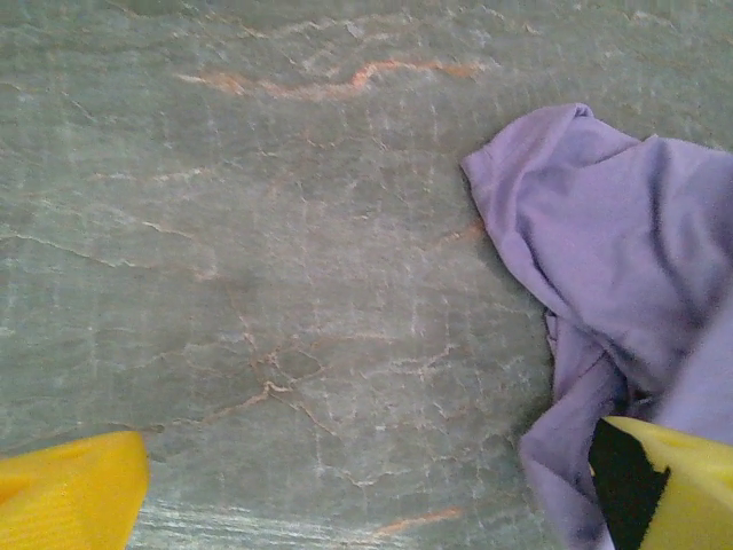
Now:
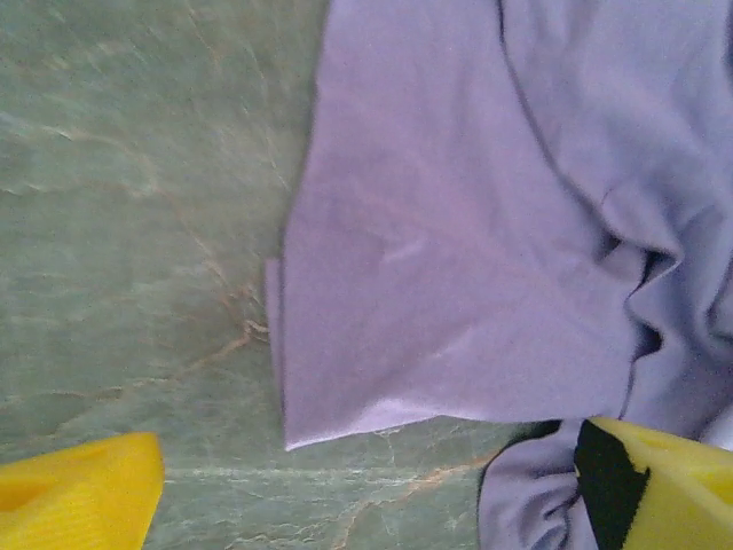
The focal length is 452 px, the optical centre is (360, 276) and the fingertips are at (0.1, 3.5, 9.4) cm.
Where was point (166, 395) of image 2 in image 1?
[196, 434]
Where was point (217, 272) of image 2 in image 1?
[250, 341]
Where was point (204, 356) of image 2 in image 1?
[230, 406]
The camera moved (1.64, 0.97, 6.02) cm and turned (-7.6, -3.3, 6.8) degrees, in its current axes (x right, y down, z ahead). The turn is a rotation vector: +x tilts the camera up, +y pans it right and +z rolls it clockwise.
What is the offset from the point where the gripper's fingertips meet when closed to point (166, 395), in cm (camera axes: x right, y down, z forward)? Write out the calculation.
Match in image 1: (196, 434)
Lens distortion: small
Without the rotation = (196, 434) rotated by (7.6, 3.3, -6.8) degrees = (246, 383)
Parallax in x = 246 - 166 = 80 px
Pixels from centre = 246 - 360 = -114 px
Depth = (focal length * move right - pixels from centre * move ahead) / parallax = (452 * 1.64 - (-114) * 6.02) / 80 = (741.28 - (-686.28)) / 80 = 1427.56 / 80 = 17.8 cm
Right of the camera = (x - centre x) * depth / focal length = (166 - 360) * 17.8 / 452 = -7.6 cm
Down from the camera = (y - centre y) * depth / focal length = (395 - 276) * 17.8 / 452 = 4.7 cm
Offset = (right, down, depth) - fingertips = (-7.6, 4.7, 17.8) - (0.1, 3.5, 9.4) = (-7.7, 1.2, 8.4) cm
Between the fingers? no
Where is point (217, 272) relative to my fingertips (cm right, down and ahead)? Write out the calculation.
Match in image 1: (250, 341)
Lens distortion: small
Without the rotation = (250, 341) rotated by (7.6, 3.3, -6.8) degrees = (283, 291)
Parallax in x = 283 - 217 = 66 px
Pixels from centre = 283 - 360 = -77 px
Depth = (focal length * move right - pixels from centre * move ahead) / parallax = (452 * 1.64 - (-77) * 6.02) / 66 = (741.28 - (-463.54)) / 66 = 1204.82 / 66 = 18.3 cm
Right of the camera = (x - centre x) * depth / focal length = (217 - 360) * 18.3 / 452 = -5.8 cm
Down from the camera = (y - centre y) * depth / focal length = (272 - 276) * 18.3 / 452 = -0.2 cm
Offset = (right, down, depth) - fingertips = (-5.8, -0.2, 18.3) - (0.1, 3.5, 9.4) = (-5.9, -3.7, 8.9) cm
Between the fingers? no
